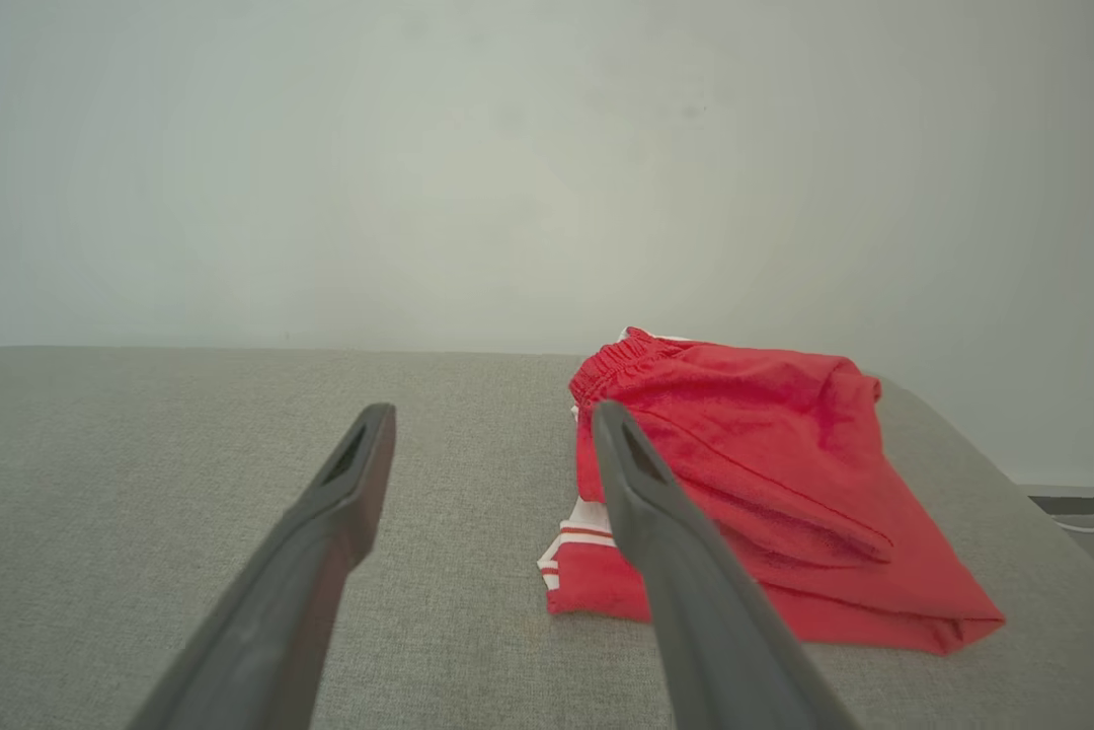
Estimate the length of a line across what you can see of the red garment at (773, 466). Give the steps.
Real size ≈ 20.9 cm
Endpoints: (598, 353), (1000, 612)
Apparent size = √((1000 - 598)² + (612 - 353)²) = 478 px
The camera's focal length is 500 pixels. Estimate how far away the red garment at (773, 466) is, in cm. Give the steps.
Distance = focal length × real size / apparent size = 500 × 20.9 / 478 = 21.9 cm
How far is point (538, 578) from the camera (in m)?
0.24
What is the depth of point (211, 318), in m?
0.65
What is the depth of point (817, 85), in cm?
46.5
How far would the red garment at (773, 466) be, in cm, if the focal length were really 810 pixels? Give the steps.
Distance = focal length × real size / apparent size = 810 × 20.9 / 478 = 35.4 cm
